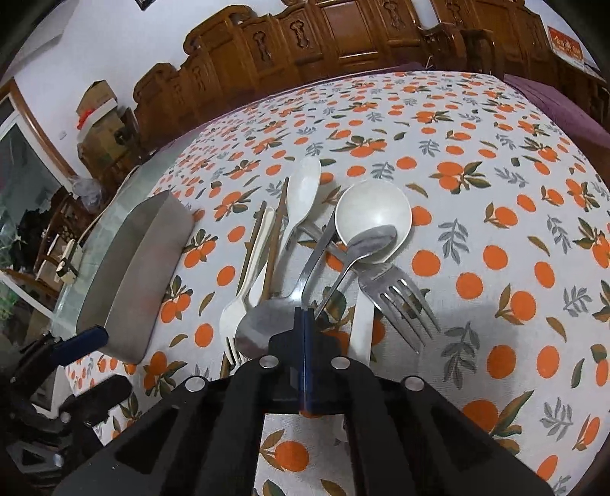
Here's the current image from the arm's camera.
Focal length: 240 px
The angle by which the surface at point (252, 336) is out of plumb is 87 deg.
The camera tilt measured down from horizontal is 48 deg.
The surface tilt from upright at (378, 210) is 63 deg.
